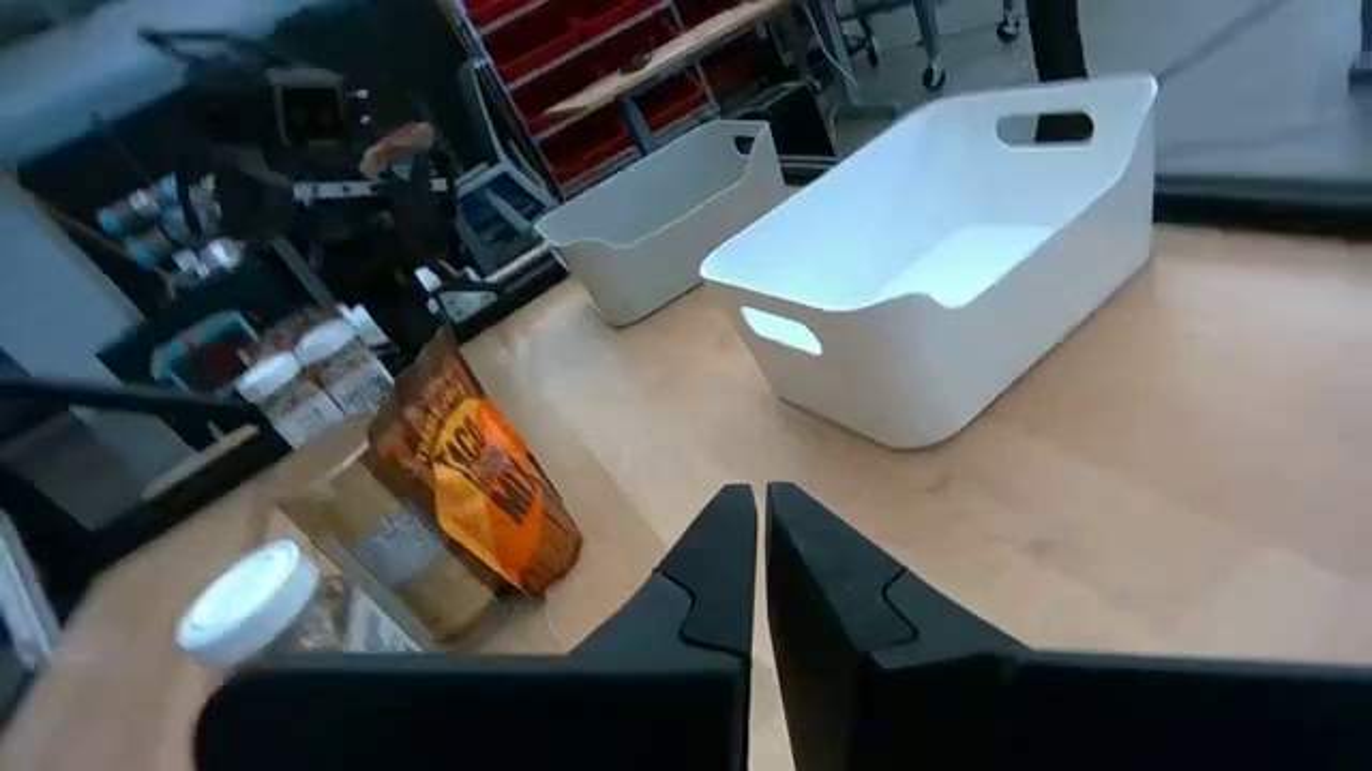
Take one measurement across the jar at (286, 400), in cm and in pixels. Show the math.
Actual size ≈ 3.8 cm
Edges: (269, 417), (310, 379)
Size in the image = √((310 - 269)² + (417 - 379)²) = 56 px
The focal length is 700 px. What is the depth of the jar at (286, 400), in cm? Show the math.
Distance = focal length · actual size / size in the image = 700 · 3.8 / 56 = 47.5 cm
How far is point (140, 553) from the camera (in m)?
0.626
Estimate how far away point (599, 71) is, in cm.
446.1
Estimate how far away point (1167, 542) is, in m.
0.221
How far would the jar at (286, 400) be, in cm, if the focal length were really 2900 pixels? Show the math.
Distance = focal length · actual size / size in the image = 2900 · 3.8 / 56 = 196.8 cm
